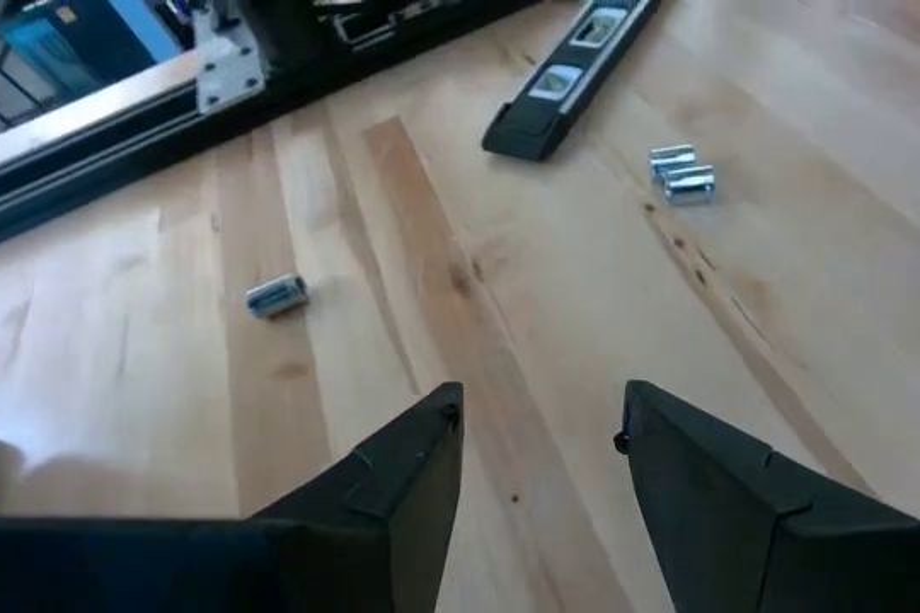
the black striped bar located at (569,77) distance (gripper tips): 0.266 m
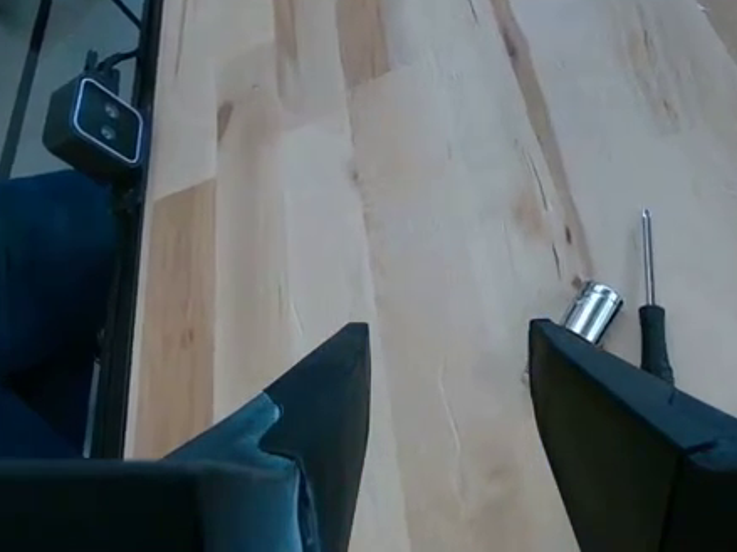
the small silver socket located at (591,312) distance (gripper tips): 0.113 m
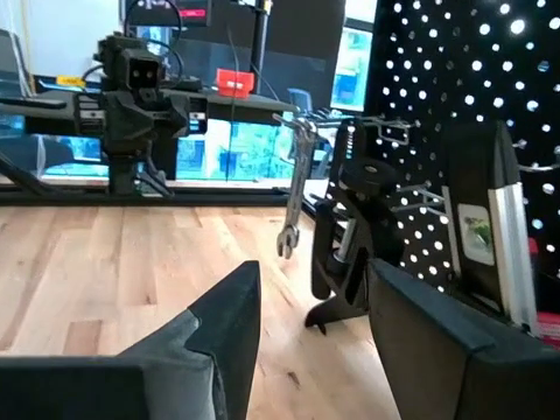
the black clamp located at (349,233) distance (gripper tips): 0.171 m
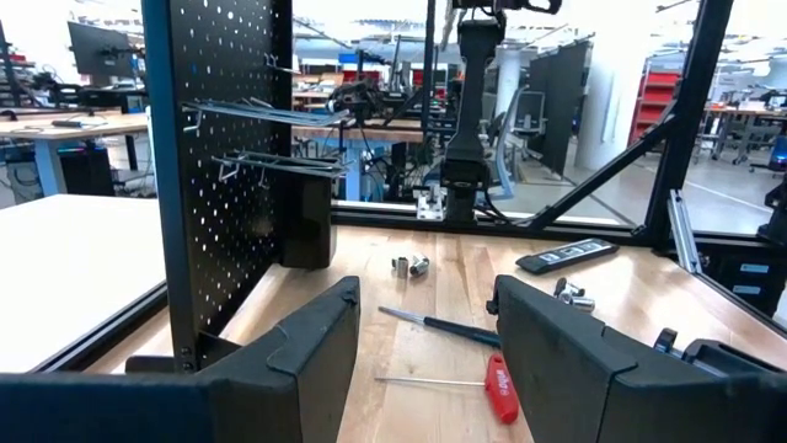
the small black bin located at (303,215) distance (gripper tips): 0.410 m
